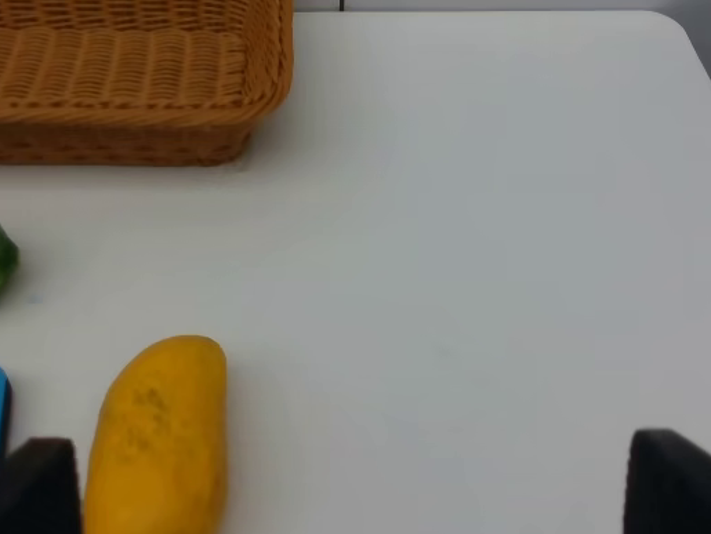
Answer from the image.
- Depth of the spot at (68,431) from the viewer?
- 41.1 cm.
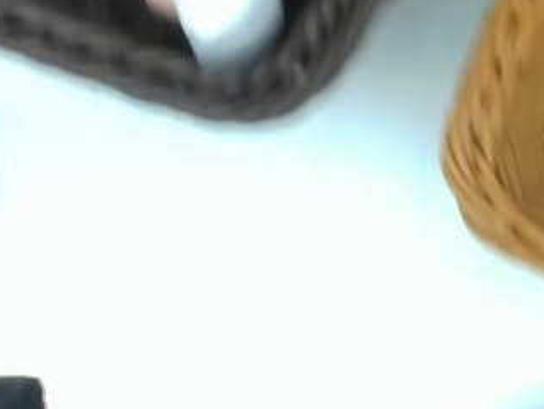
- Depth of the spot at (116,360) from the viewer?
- 36.5 cm.
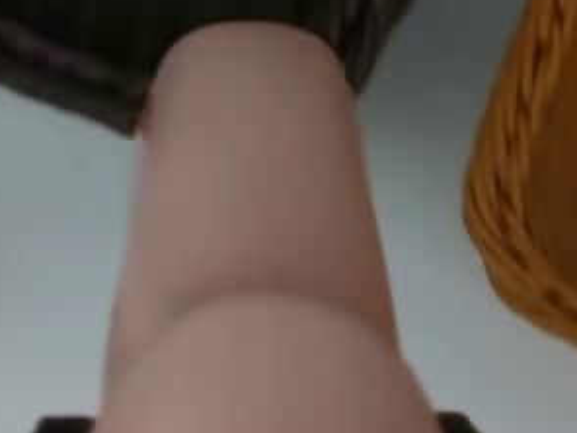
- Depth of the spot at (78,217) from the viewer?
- 37.9 cm.
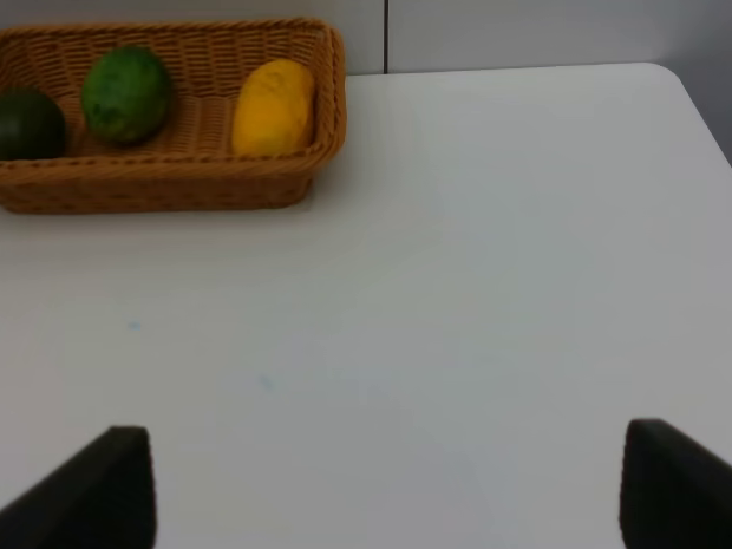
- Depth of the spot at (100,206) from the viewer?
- 52.3 cm.
